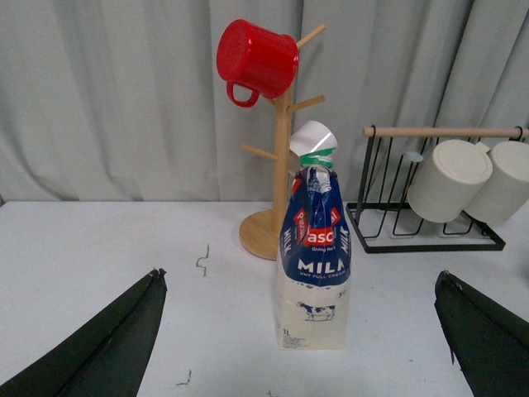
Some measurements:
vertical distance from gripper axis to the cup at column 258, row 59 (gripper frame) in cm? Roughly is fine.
Up 3 cm
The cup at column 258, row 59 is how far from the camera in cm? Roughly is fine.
34 cm
